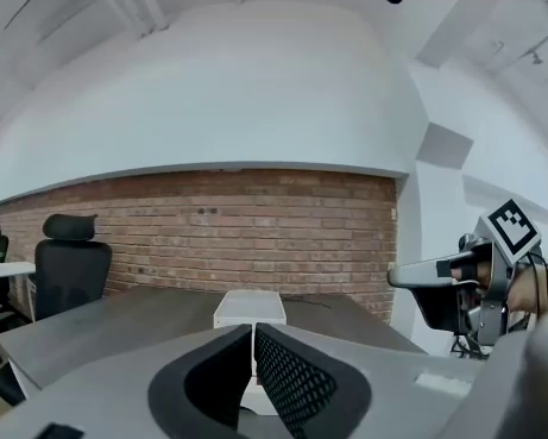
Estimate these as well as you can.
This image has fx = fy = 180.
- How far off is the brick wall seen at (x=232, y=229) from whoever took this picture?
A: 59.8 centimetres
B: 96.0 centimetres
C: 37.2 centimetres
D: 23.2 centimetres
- B
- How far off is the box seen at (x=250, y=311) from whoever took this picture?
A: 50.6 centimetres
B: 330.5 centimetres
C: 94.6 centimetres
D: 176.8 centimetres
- A
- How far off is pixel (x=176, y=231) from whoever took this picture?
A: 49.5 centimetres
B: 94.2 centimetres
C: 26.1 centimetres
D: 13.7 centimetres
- B
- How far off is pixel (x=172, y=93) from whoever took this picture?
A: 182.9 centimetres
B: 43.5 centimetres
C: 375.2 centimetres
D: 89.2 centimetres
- D
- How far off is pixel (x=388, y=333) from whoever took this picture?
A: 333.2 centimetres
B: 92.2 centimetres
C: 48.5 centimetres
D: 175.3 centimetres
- C
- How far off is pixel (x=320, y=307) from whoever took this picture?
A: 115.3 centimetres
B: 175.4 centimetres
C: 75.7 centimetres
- C
